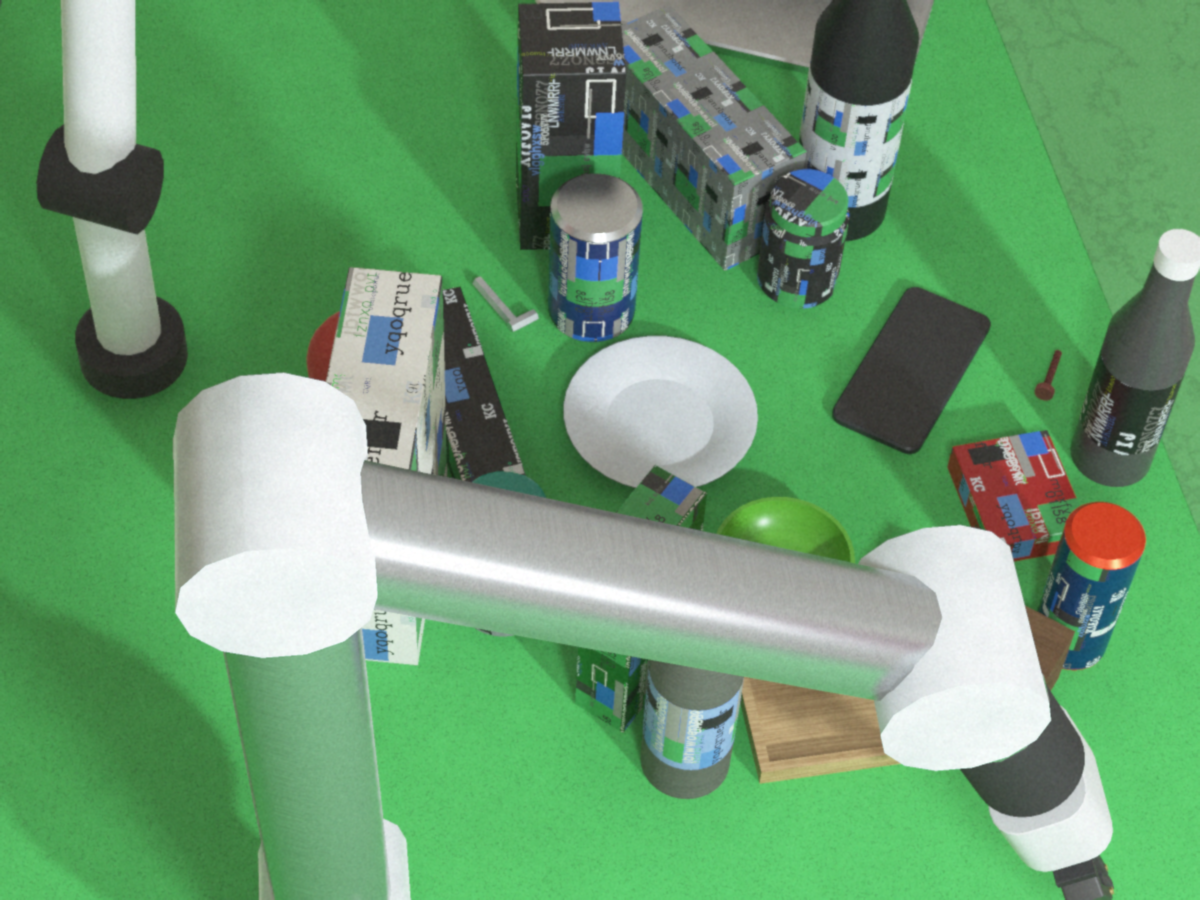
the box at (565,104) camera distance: 1.8 m
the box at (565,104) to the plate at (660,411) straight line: 0.2 m
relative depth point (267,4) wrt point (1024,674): 0.8 m
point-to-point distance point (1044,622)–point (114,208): 0.7 m
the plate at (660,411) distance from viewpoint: 1.8 m
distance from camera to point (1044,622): 1.7 m
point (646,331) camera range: 1.9 m
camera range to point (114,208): 1.6 m
